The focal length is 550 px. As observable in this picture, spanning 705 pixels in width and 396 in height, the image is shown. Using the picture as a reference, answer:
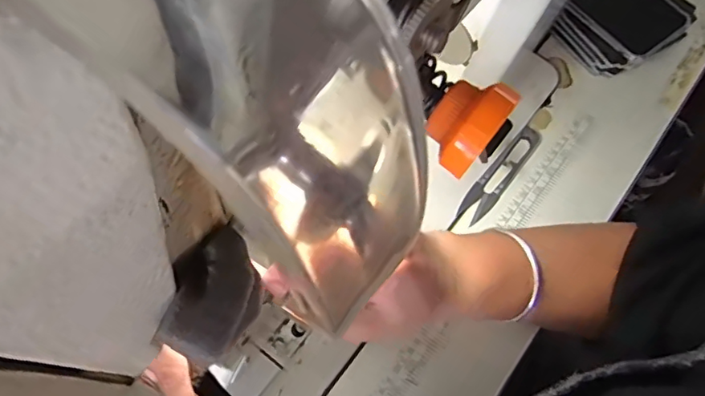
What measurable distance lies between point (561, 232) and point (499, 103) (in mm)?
304

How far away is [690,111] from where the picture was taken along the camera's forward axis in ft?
2.972

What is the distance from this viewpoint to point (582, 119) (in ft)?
1.777

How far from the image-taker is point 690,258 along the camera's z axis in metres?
0.352

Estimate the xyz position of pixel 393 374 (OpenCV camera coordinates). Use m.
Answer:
(0.033, 0.144, 0.444)

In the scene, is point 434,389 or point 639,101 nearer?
point 434,389

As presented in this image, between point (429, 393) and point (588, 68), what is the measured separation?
36.6 centimetres

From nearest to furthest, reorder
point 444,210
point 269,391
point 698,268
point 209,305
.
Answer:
point 209,305 → point 698,268 → point 269,391 → point 444,210

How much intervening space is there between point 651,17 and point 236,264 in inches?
22.30

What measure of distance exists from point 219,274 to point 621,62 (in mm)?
526

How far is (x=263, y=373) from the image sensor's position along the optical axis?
43.5 cm

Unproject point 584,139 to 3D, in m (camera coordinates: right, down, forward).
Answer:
(0.230, -0.058, 0.541)

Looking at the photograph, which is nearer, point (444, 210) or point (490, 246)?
point (490, 246)

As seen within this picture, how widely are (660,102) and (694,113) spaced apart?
0.432 m

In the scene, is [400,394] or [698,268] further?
[400,394]

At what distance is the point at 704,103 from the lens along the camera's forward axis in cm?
90.2

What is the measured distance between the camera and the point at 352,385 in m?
0.441

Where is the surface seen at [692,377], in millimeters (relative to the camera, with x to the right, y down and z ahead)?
(172, 91, 276)

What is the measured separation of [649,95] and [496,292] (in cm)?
34.3

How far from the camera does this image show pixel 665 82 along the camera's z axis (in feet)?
1.833

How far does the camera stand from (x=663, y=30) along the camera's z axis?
0.544 m

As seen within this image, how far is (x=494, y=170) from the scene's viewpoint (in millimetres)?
519

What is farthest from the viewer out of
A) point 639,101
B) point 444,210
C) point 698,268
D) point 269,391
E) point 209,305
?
point 639,101
